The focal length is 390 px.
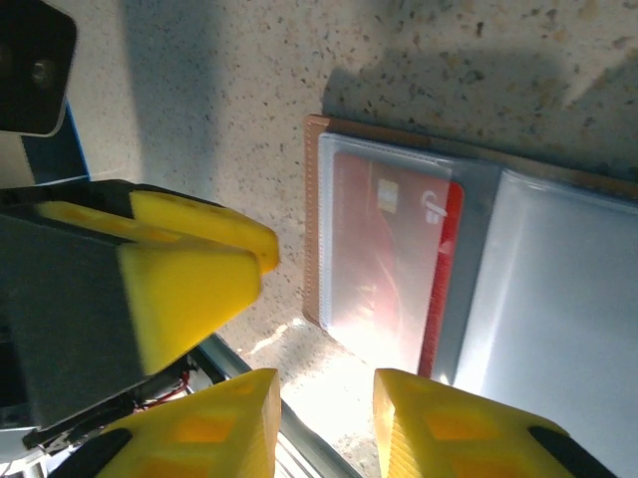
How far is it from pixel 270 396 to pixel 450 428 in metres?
0.04

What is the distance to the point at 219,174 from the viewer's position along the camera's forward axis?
0.24 meters

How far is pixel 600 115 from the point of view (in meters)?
0.09

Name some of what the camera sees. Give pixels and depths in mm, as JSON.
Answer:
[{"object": "red card", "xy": [384, 250], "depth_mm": 142}]

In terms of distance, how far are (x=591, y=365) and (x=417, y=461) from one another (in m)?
0.07

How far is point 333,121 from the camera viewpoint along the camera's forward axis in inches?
6.07

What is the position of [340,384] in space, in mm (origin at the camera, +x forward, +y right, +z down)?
(218, 11, 79)

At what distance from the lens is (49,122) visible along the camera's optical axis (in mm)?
143

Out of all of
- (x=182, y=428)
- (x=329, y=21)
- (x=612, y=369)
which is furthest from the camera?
(x=329, y=21)

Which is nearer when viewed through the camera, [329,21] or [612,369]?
[612,369]

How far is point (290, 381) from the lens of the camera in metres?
0.27

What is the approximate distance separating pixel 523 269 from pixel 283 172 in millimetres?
121

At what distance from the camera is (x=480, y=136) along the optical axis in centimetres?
11.3

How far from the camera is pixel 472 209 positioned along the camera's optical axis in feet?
0.37

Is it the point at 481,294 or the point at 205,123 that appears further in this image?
the point at 205,123

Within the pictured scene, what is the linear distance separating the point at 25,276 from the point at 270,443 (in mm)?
72

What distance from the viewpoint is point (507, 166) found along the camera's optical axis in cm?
10.9

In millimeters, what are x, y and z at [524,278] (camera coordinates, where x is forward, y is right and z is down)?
(107, 57, 10)
